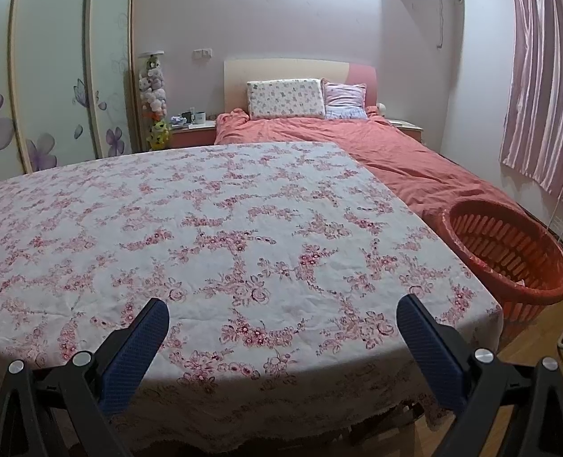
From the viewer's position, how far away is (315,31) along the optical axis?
213.5 cm

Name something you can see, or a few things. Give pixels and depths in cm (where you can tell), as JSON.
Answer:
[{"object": "desk", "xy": [205, 215], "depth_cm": 35.8}, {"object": "wardrobe", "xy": [44, 63]}, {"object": "nightstand", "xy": [192, 132], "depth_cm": 214.7}]

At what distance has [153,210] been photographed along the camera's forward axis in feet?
1.216

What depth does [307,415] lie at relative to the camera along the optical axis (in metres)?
0.198

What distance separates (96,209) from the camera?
0.372 m

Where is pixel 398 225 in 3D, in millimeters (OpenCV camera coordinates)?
(158, -4, 349)

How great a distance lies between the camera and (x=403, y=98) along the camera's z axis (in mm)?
2610

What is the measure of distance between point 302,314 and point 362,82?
108.13 inches

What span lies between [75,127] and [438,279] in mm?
1898

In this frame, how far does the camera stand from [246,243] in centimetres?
31.0

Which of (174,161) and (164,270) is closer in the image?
(164,270)

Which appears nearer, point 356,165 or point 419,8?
point 356,165

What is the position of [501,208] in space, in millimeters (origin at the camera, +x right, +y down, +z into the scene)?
(447, -38, 430)

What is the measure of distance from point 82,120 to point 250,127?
1227 millimetres

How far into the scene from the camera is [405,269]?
27.3 cm

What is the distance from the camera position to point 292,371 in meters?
0.179

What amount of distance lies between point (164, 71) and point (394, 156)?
2.135m

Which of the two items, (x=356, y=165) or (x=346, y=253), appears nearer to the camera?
(x=346, y=253)
